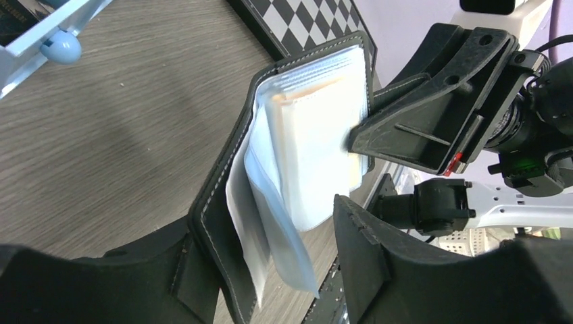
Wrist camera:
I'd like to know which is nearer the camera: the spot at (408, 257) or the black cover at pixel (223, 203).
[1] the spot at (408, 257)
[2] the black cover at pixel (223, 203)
1
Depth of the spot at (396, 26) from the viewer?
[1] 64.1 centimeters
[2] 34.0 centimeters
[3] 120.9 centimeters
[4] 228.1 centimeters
1
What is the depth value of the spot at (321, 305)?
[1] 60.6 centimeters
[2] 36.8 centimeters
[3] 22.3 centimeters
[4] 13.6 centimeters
2
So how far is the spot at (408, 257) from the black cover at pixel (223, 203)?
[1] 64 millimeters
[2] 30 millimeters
1
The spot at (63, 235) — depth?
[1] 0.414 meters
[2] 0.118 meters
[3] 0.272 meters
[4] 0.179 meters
4
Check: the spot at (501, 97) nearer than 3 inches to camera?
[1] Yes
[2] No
2
